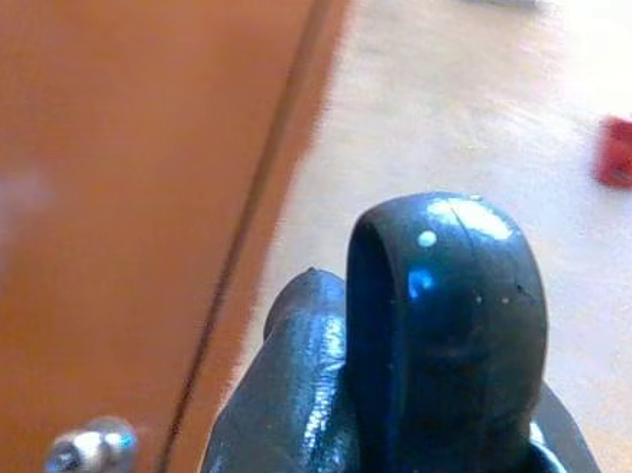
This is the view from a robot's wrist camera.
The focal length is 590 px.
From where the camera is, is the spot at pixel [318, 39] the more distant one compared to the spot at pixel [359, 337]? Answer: yes
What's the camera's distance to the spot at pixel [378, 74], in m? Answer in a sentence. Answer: That's 0.586m.
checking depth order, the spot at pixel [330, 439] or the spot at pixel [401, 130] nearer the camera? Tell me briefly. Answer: The spot at pixel [330, 439], it seems.
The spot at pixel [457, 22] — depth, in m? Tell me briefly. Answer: Approximately 0.586m.
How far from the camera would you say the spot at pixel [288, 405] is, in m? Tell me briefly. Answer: Depth: 0.061m.
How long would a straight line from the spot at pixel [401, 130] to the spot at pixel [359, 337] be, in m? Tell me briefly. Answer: Around 0.511m, point to point.
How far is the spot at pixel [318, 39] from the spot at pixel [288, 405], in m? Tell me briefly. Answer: About 0.556m.
